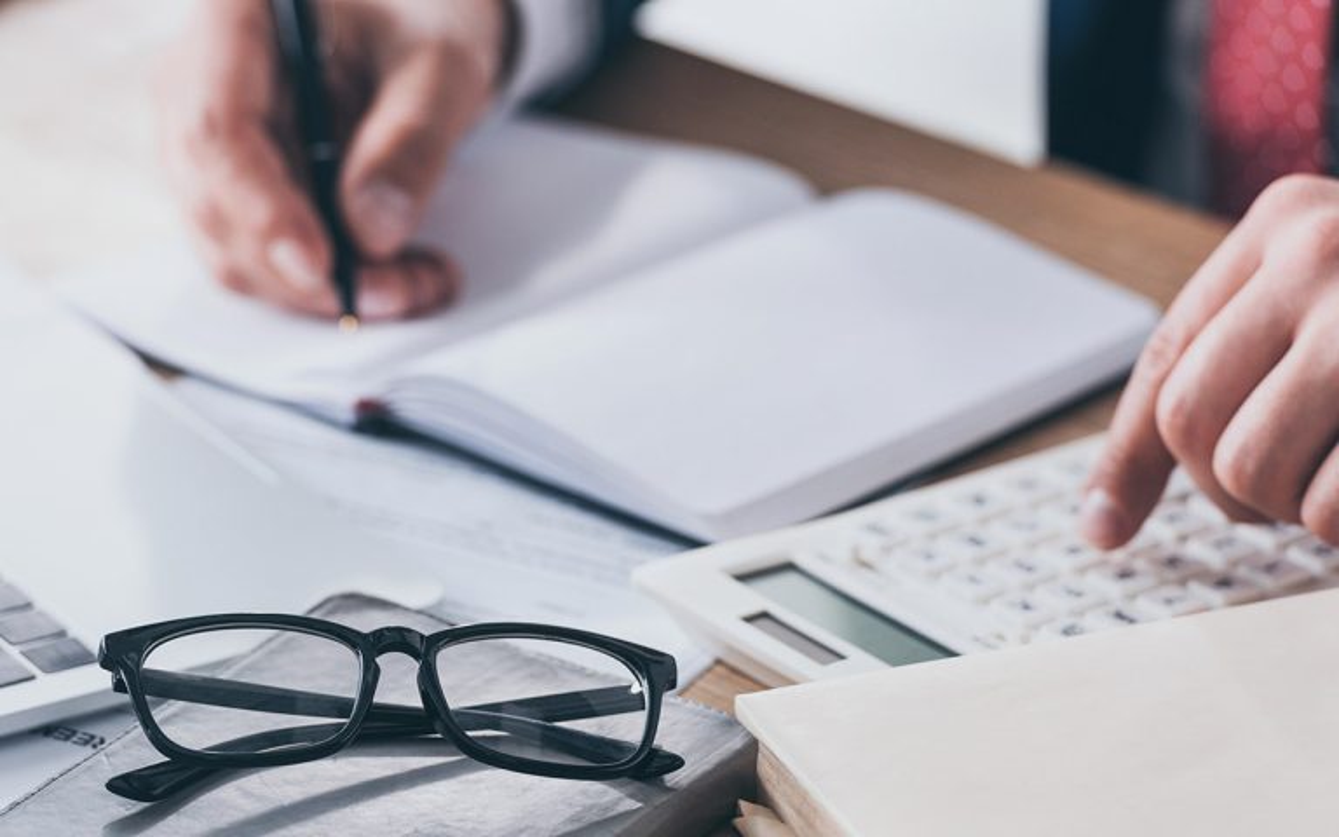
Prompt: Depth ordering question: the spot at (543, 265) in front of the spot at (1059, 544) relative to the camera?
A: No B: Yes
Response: A

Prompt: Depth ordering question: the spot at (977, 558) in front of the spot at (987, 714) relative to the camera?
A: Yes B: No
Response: B

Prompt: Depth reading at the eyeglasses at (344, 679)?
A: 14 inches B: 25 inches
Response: B

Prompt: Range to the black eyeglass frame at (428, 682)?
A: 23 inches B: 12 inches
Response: A

